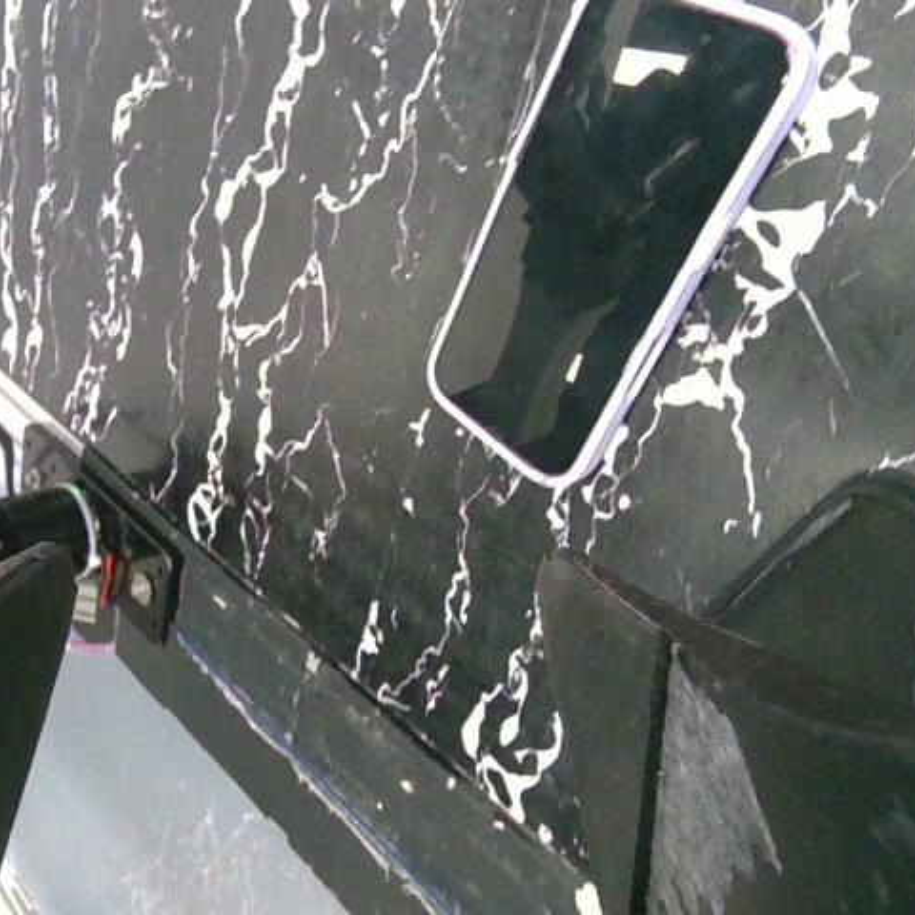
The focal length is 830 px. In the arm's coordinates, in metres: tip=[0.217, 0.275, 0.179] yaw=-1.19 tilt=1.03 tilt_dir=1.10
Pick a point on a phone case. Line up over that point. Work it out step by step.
Phone case: pixel (769, 134)
Going straight down, the gripper lands at: (697, 458)
Offset right in the image ~ 0.019 m
Offset up in the image ~ 0.093 m
Image right, in the arm's axes = (cos(yaw), sin(yaw)) = (cos(-1.19), sin(-1.19)) = (0.372, -0.928)
Image up, in the arm's axes = (-sin(yaw), cos(yaw)) = (0.928, 0.372)
Move = offset right * image right + offset up * image up = 0.019 * (0.372, -0.928) + 0.093 * (0.928, 0.372) = (0.093, 0.017) m
Goal = tip + move = (0.217, 0.275) + (0.093, 0.017) = (0.310, 0.292) m
Distance to move = sqrt(0.093**2 + 0.017**2) = 0.095 m
Lined up before moving (within 0.02 m)? 0.095 >= 0.02, so no
